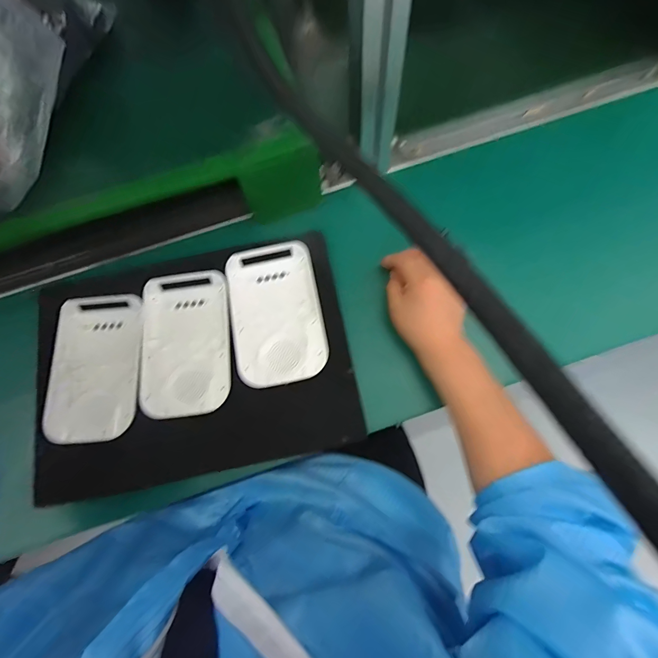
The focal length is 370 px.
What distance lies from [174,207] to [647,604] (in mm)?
583

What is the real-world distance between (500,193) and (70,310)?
57.7 cm

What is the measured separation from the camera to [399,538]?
1.266 ft

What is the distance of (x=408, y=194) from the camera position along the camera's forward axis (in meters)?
0.492

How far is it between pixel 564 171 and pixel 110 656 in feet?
2.246

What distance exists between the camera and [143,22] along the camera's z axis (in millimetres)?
428

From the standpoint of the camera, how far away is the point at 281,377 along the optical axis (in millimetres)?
390

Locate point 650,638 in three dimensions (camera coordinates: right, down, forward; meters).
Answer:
(0.191, 0.183, 0.219)

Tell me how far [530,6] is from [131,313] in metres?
0.691

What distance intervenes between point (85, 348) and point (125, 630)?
0.310 metres

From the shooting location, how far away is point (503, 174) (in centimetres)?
52.2

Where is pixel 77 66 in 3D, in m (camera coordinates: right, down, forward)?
(-0.272, -0.284, 0.400)

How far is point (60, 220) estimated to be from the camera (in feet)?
1.212

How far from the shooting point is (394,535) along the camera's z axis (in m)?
0.387

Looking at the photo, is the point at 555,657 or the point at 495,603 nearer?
the point at 555,657

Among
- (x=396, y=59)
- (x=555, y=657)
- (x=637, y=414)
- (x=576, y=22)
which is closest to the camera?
(x=555, y=657)

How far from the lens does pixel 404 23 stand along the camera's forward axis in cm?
31.1

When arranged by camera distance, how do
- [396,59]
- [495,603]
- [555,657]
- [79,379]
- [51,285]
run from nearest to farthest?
[555,657] → [495,603] → [396,59] → [79,379] → [51,285]

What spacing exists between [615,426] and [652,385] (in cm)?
20.4

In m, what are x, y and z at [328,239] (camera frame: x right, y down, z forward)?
(0.000, -0.109, 0.452)

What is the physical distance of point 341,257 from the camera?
1.489 ft

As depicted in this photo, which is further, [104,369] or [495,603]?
[104,369]

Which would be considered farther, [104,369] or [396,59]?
[104,369]
